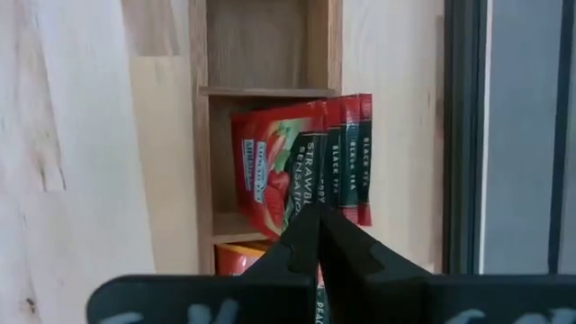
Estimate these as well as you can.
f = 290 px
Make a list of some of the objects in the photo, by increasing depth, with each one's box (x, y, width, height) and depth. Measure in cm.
- red tea bag packet: [339, 94, 22, 130]; 14.1 cm
- red tea bag packet: [356, 94, 16, 132]; 14.2 cm
- red tea bag packet: [314, 101, 14, 102]; 14.4 cm
- red tea bag packet: [322, 98, 19, 111]; 14.4 cm
- red tea bag packet: [251, 103, 75, 135]; 14.7 cm
- red tea bag packet: [231, 113, 25, 103]; 17.9 cm
- wooden compartment box: [190, 0, 152, 274]; 18.8 cm

